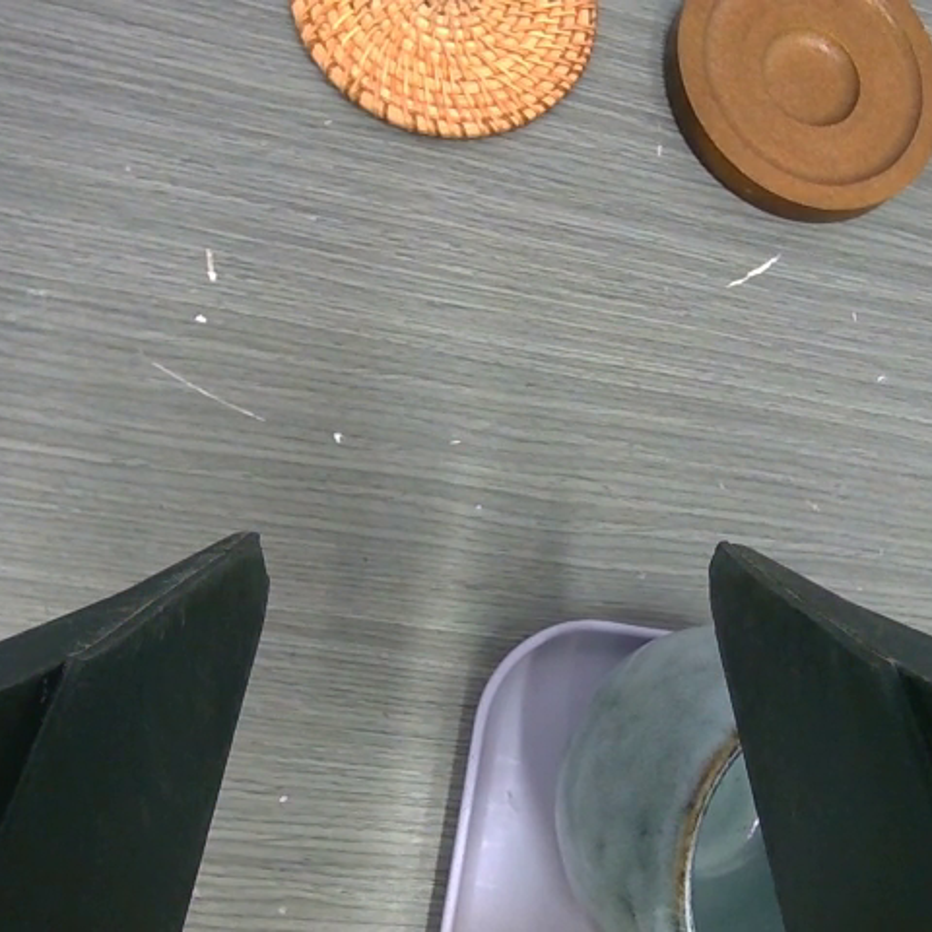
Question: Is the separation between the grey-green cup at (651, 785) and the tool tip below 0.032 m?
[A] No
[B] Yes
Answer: [A] No

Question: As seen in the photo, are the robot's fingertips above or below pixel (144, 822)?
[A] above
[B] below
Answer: [A] above

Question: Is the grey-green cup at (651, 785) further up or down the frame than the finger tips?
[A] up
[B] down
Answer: [B] down

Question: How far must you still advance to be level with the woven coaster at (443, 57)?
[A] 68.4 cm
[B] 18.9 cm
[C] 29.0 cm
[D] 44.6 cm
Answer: [B] 18.9 cm

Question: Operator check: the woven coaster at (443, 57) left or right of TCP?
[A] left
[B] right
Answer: [A] left

